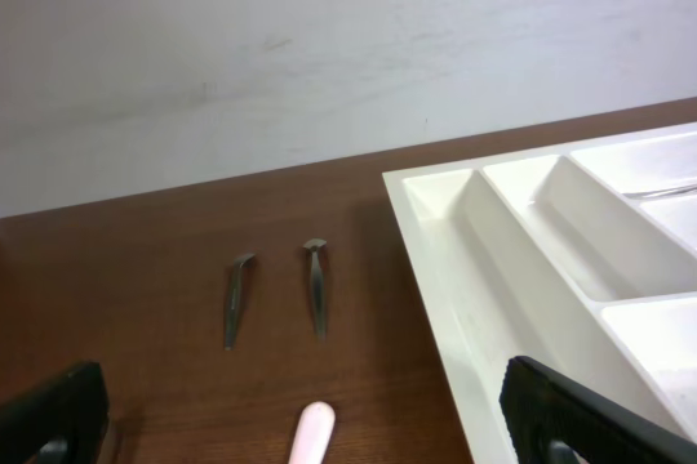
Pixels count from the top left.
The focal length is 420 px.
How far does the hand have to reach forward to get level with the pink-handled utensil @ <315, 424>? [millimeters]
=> Approximately 108 millimeters
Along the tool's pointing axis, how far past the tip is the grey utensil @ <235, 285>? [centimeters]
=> Approximately 26.6 centimeters
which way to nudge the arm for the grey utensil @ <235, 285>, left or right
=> Left
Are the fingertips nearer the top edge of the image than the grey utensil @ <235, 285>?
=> No
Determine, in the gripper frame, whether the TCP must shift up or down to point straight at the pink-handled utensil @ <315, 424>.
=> Down
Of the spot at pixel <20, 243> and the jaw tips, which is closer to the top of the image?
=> The spot at pixel <20, 243>
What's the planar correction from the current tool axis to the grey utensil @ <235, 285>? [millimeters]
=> Left by 69 millimeters and down by 148 millimeters
